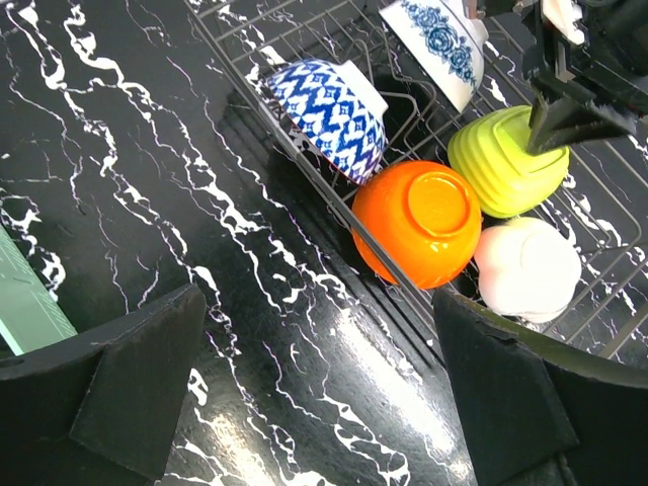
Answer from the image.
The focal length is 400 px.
Distance of the shiny orange bowl near (421, 223) relative to pixel (546, 437)?
~23.4 cm
Distance of pixel (556, 172) relative to the plain cream-white bowl near (527, 268)?
~9.7 cm
Distance of pixel (76, 217) relative to pixel (320, 65)?
~24.6 cm
Distance of pixel (431, 370) relative to pixel (5, 206)?
~40.1 cm
Say whether pixel (546, 437) is located less than 13 cm from the camera that shot this. Reply YES or NO.
YES
What's the range from the camera to the plain cream-white bowl near (527, 268)?
~32.5 cm
